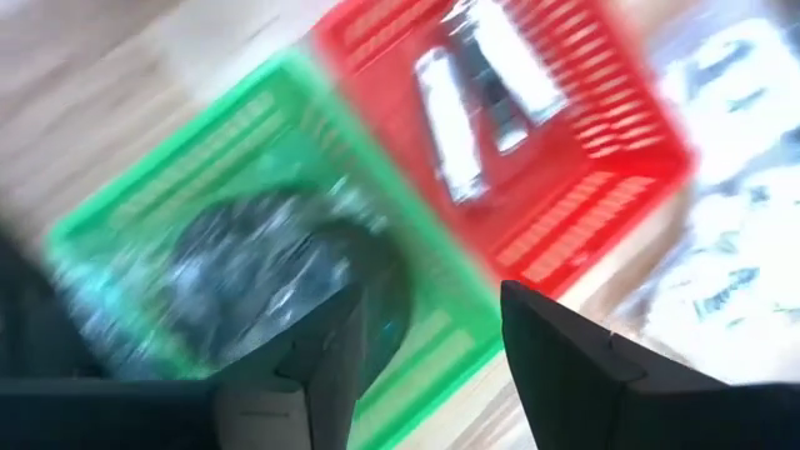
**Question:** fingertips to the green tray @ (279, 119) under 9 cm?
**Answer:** no

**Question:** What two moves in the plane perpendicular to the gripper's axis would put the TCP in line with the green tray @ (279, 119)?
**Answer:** left by 6.7 cm, up by 3.9 cm

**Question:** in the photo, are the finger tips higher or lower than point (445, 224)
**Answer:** lower

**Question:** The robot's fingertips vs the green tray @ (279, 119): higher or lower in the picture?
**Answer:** lower

